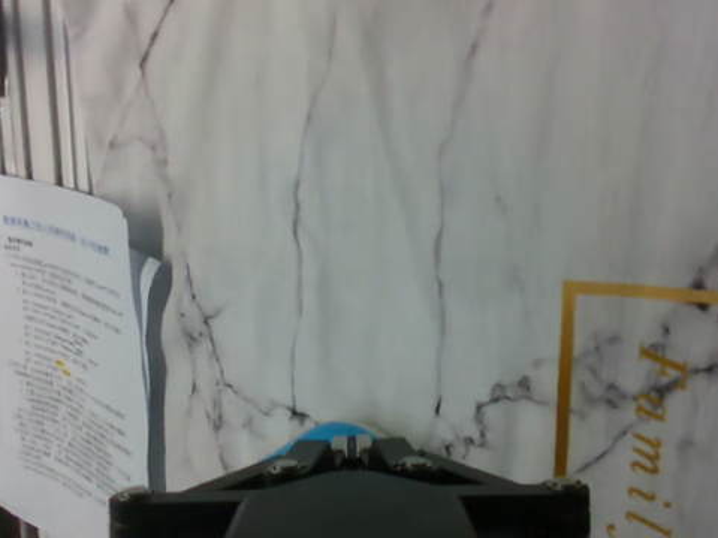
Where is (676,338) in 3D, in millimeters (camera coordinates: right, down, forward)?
(120, 26, 257)

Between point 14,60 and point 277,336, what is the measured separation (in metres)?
0.297

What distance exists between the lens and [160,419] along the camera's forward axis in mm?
465

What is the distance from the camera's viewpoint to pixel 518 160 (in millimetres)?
281

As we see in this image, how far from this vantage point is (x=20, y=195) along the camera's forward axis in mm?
515

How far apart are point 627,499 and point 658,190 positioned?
0.128 m

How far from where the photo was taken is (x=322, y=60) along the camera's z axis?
0.331 metres

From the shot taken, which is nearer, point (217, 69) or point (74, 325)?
point (217, 69)

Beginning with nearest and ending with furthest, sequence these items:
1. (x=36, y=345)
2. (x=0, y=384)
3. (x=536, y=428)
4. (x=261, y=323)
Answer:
(x=536, y=428)
(x=261, y=323)
(x=36, y=345)
(x=0, y=384)

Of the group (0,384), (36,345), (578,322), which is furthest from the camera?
(0,384)

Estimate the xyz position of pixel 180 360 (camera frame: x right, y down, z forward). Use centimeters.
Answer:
(-11.6, 6.0, 44.1)

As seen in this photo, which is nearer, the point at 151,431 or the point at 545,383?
the point at 545,383

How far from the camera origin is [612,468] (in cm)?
28.2

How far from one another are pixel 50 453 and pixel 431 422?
1.236 ft

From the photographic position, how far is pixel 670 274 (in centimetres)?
25.4

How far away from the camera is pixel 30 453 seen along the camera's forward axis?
57.6 centimetres

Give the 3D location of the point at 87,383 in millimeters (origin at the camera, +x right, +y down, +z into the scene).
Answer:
(-202, 85, 508)

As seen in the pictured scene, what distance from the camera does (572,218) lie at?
0.893ft

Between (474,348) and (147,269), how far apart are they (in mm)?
226

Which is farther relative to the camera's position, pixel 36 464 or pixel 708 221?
pixel 36 464

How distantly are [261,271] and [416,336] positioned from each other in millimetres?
104

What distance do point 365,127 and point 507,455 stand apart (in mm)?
167

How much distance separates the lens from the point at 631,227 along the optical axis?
259mm
